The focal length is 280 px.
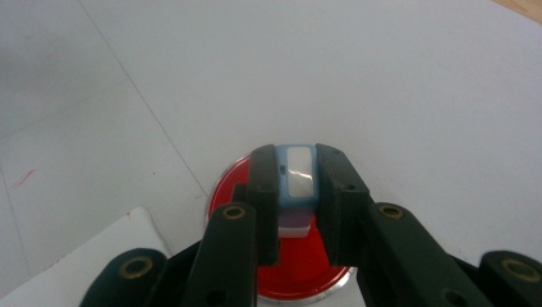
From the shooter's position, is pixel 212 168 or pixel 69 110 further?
pixel 69 110

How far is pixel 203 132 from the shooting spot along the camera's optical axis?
0.587 ft

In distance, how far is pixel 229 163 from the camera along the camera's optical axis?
167mm

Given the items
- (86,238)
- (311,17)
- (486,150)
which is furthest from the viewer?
(311,17)

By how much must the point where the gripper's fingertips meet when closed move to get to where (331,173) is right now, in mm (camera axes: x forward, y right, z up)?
(-30, 9, 1)

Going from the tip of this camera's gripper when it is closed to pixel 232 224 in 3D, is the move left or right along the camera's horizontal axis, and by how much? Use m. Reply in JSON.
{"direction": "left", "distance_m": 0.018}

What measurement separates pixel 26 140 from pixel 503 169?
11.64 inches

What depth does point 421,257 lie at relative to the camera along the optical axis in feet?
0.180

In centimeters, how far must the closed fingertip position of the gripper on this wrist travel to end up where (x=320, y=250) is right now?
4.5

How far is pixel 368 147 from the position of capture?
0.172 meters

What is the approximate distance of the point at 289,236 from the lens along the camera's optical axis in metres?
0.127

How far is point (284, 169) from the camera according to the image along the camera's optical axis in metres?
0.093

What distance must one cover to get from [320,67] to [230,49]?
7.1 centimetres

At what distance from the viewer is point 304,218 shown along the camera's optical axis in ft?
0.313

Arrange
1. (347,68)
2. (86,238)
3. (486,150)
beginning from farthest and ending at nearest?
(347,68), (486,150), (86,238)

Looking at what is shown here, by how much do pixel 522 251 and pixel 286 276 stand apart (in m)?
0.122

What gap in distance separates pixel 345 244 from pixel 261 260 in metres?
0.024

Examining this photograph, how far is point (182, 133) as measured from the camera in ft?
0.585

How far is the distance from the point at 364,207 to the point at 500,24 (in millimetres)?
259

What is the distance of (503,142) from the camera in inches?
6.82

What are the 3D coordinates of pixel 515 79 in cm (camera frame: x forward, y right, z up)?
(20.0, 17.8, 5.3)

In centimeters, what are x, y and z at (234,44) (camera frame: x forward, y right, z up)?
(22.1, -2.9, 8.7)

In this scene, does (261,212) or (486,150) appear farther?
(486,150)

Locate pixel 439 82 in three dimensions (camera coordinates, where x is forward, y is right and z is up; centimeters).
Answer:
(19.9, 12.1, 5.1)

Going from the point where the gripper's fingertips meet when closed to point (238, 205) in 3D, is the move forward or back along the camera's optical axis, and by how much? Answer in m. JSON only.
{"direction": "back", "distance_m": 0.039}

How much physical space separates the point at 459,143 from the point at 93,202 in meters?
0.221

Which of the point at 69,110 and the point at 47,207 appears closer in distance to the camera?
the point at 47,207
